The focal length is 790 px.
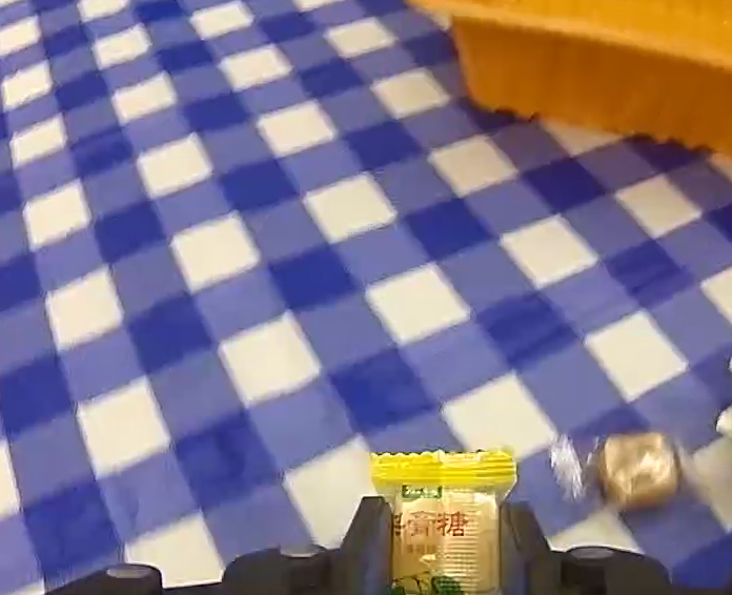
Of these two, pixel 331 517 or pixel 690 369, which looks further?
pixel 690 369

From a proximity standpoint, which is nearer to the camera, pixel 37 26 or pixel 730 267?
pixel 730 267

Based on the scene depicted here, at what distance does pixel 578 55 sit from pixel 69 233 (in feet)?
0.712

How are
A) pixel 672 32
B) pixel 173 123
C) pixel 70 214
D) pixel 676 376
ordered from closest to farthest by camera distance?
pixel 676 376, pixel 70 214, pixel 173 123, pixel 672 32

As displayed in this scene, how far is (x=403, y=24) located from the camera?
39.3cm

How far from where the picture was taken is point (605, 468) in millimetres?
224

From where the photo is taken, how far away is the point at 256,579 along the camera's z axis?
0.312 feet

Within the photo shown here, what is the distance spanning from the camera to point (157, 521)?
227 mm

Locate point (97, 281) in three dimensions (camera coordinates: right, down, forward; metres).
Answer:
(-0.103, -0.007, 0.288)

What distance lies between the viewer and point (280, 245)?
0.972 ft

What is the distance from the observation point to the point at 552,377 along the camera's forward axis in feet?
0.842

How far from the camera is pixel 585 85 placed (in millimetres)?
312

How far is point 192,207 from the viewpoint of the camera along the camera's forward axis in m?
0.310

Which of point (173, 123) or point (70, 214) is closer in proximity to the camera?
point (70, 214)

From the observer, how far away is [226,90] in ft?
1.179

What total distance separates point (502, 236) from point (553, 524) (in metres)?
0.118

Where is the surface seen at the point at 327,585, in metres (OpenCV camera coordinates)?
(-0.006, 0.038, 0.099)

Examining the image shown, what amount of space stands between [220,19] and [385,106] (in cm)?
12.2

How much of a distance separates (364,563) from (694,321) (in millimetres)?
205

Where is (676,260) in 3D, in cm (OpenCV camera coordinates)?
(12.0, -1.5, 28.9)

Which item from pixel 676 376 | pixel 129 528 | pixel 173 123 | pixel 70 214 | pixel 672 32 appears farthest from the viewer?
pixel 672 32

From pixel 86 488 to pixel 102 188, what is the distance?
0.452 ft
